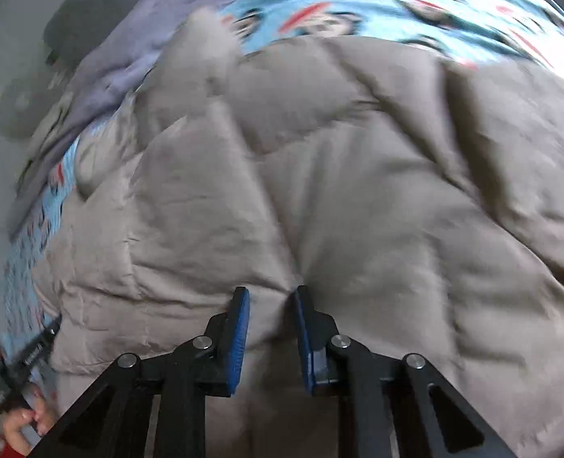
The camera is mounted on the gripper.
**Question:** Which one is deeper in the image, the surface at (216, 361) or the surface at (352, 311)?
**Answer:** the surface at (352, 311)

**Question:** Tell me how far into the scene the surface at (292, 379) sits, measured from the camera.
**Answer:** 3.8 in

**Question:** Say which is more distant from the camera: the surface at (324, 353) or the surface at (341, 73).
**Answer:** the surface at (341, 73)

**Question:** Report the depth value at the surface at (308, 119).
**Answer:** 4.8 in

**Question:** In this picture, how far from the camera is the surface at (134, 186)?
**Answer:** 6.0 in

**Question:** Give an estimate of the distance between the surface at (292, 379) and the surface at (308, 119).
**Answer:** 5.0 in

